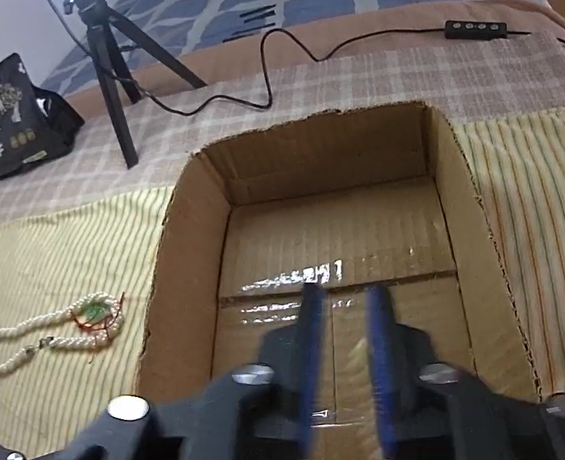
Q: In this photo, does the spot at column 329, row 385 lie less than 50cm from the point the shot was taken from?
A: Yes
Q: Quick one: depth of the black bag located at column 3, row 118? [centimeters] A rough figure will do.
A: About 46cm
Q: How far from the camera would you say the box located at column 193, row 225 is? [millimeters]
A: About 268mm
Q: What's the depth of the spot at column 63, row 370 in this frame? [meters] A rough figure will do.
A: About 0.29m
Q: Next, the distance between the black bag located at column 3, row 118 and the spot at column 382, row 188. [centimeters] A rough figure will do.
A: About 51cm
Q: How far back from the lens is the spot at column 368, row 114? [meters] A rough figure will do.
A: About 0.25m
